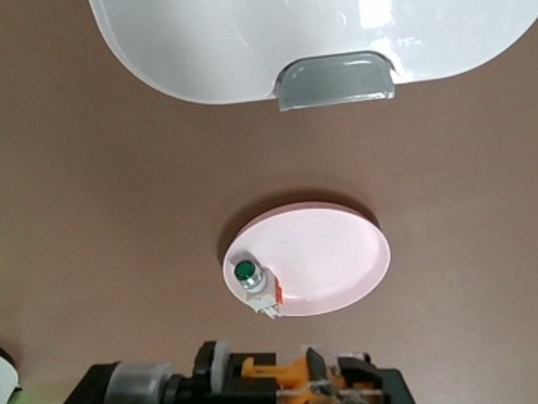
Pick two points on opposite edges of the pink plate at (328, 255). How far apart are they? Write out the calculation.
Physical size ~ 18.1 cm
Edge pixels: (224, 259), (389, 259)
Size in the image = 389 - 224 = 165 px
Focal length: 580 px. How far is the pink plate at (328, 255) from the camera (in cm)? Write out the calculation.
Distance = focal length * physical size / size in the image = 580 * 18.1 / 165 = 63.6 cm
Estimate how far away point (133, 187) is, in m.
0.558
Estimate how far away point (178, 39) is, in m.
0.291
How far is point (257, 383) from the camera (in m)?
0.129
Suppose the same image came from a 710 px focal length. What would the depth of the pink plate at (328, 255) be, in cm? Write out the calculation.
Distance = focal length * physical size / size in the image = 710 * 18.1 / 165 = 77.9 cm
